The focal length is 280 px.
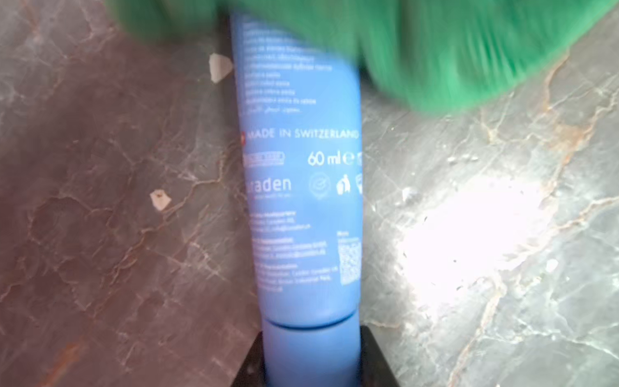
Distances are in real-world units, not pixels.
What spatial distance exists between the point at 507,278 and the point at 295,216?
0.078m

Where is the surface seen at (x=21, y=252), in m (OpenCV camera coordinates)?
(-0.109, 0.021, 0.107)

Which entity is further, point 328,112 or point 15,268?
point 15,268

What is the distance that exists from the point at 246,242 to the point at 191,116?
4.6cm

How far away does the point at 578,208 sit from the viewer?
0.090 meters

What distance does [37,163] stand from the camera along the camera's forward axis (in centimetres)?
10.3

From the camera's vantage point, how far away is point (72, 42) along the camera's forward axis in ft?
0.319

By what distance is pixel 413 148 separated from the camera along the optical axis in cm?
9.2

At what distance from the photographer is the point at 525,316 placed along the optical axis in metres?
0.095

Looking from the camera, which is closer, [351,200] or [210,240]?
[351,200]

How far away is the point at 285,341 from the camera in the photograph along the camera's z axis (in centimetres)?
7.1

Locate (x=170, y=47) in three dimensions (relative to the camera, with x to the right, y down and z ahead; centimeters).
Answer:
(-4.8, -4.7, 9.5)

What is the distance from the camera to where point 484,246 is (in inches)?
3.69

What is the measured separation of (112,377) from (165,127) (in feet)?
0.302

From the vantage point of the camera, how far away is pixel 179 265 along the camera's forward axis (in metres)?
0.103

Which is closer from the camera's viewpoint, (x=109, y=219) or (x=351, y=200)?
(x=351, y=200)

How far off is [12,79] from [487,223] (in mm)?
174

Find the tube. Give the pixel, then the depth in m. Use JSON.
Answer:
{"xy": [302, 197], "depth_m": 0.071}
